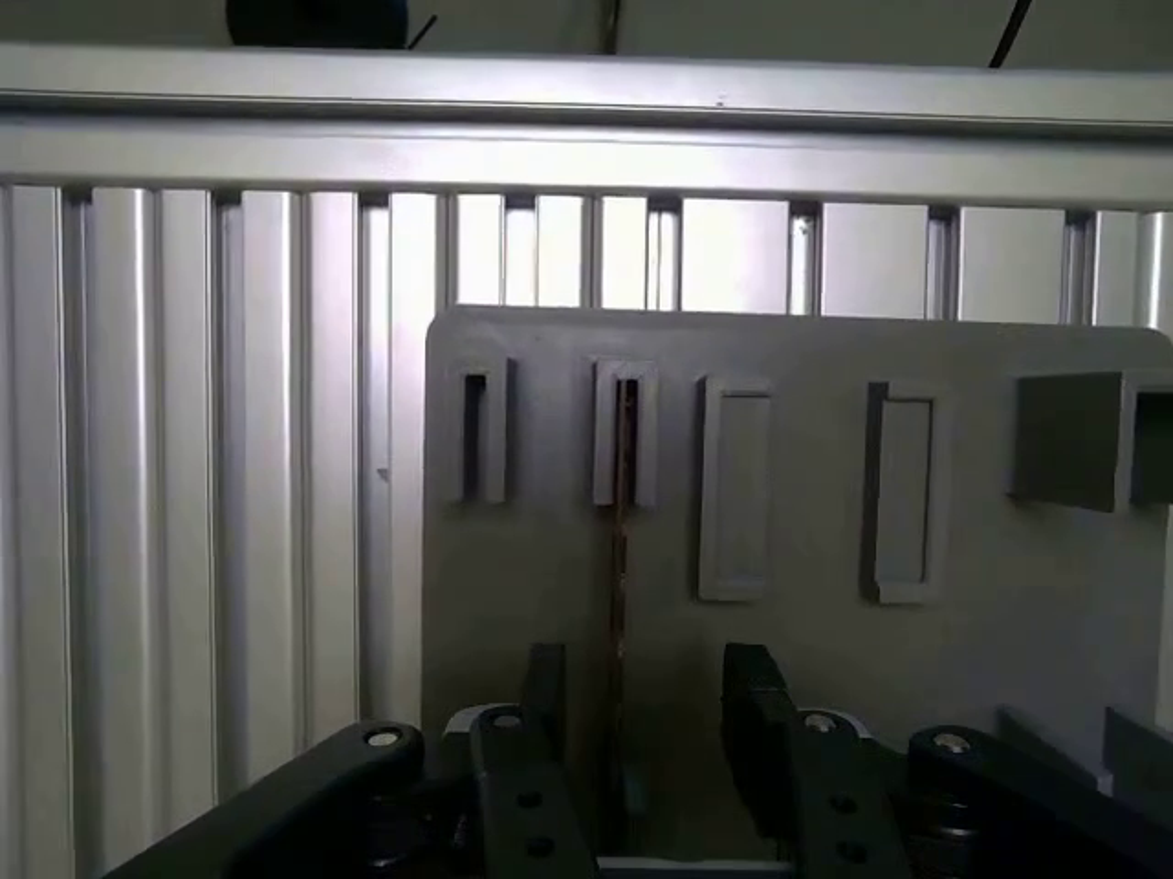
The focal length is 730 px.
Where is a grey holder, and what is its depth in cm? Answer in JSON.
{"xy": [1093, 431], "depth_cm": 16.8}
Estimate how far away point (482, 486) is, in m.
0.17
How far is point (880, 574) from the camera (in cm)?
19.1
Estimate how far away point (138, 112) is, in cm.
19.4
